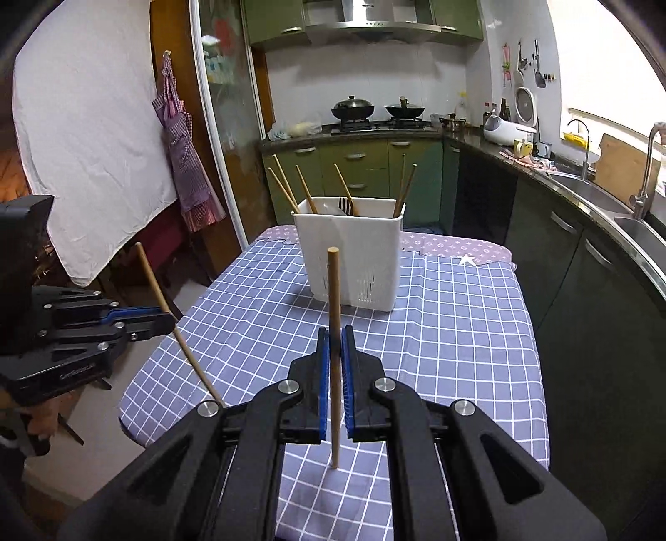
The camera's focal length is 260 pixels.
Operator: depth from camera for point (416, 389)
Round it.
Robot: Roughly 27 cm
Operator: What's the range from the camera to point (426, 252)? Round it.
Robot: Roughly 49 cm
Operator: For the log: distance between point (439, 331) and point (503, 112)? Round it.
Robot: Roughly 182 cm
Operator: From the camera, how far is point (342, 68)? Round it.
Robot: Roughly 161 cm
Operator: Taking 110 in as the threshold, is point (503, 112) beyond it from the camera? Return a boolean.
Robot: False
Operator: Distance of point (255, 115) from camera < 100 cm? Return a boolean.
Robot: False
